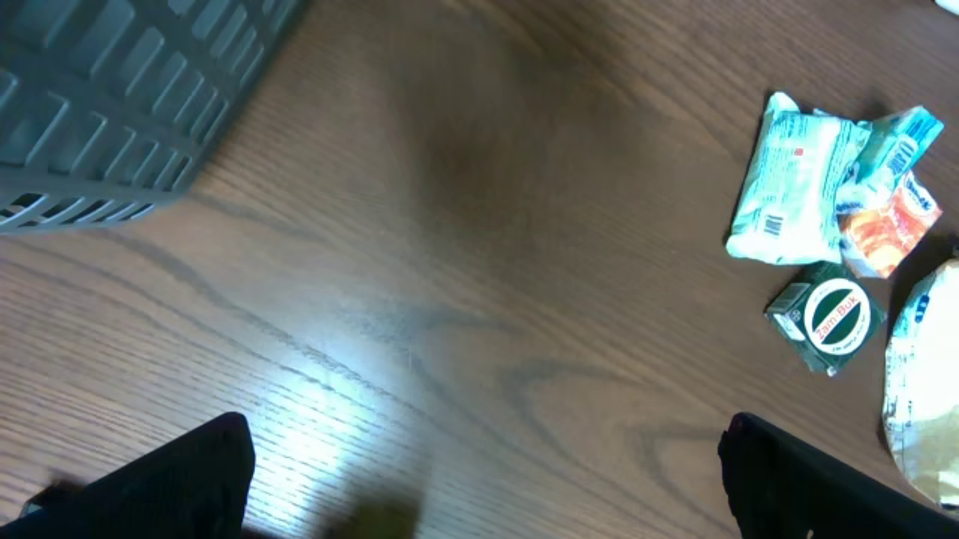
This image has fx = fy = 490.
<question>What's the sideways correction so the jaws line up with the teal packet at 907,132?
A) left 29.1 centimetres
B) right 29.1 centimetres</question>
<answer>B</answer>
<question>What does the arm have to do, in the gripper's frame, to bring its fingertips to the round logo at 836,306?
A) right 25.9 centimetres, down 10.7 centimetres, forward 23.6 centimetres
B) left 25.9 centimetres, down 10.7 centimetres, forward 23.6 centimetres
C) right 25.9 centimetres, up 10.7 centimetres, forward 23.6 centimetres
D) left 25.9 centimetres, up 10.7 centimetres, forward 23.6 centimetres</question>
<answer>A</answer>
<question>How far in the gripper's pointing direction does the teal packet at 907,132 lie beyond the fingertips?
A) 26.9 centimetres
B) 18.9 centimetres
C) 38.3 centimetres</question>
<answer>A</answer>
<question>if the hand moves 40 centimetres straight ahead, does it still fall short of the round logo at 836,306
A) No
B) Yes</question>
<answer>A</answer>
